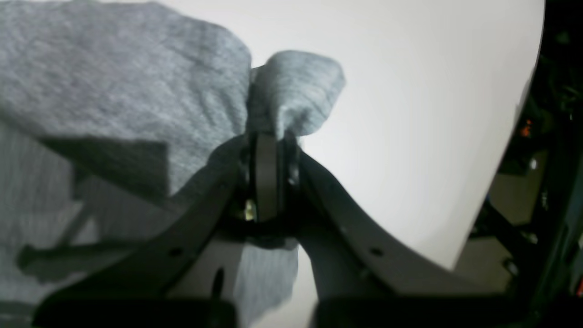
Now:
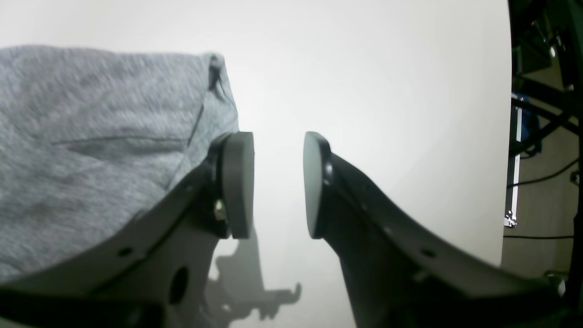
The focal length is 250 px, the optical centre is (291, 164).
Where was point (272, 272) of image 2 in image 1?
out of view
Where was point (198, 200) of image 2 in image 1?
on the gripper
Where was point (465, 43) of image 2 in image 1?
[449, 168]
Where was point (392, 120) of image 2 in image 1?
hidden
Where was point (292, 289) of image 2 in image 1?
out of view
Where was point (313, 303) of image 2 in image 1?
out of view
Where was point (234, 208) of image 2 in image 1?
on the gripper
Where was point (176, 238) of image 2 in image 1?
on the gripper
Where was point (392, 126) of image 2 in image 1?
hidden
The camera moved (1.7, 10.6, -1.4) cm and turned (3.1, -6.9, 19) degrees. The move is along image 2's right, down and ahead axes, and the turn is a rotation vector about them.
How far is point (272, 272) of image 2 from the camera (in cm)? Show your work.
Same point in image 1: out of view, so can't triangulate
Depth by eye ≈ 22.6 cm
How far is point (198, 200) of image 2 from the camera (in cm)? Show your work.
Same point in image 1: it moves with the camera, so can't triangulate
Depth by eye ≈ 7.9 cm
